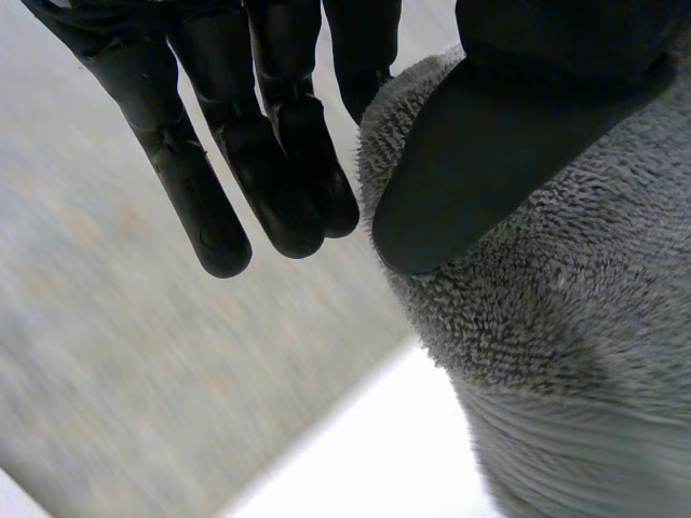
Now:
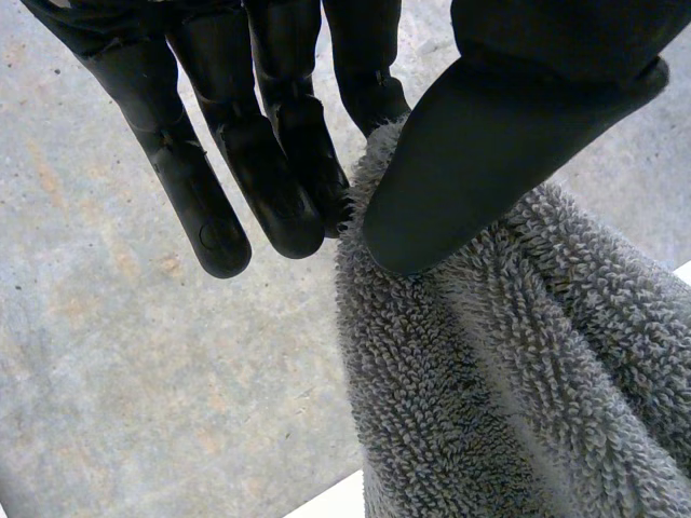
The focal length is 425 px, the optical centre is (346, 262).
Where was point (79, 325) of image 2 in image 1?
[51, 303]
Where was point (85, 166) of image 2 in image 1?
[9, 134]
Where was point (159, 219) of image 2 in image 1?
[105, 177]
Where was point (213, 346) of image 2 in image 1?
[196, 297]
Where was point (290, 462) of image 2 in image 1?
[298, 391]
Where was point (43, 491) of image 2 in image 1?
[62, 467]
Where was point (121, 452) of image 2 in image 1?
[129, 416]
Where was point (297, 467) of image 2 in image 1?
[305, 395]
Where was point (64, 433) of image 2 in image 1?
[67, 410]
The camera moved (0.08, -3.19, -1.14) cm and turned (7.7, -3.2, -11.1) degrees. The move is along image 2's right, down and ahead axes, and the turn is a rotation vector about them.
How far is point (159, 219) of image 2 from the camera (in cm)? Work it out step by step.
Same point in image 1: (105, 177)
Lens distortion: small
Without the rotation = (105, 177) rotated by (-7.7, 3.2, 11.1) degrees = (155, 196)
Disparity in y = 196 - 219 = -23 px
Pixels from centre = 196 - 262 = -66 px
Depth = (focal length × move down - pixels from centre × move ahead) / disparity = (425 × (-3.19) - (-66) × (-1.14)) / (-23) = (-1355.75 - 75.24) / (-23) = -1430.99 / (-23) = 62.2 cm
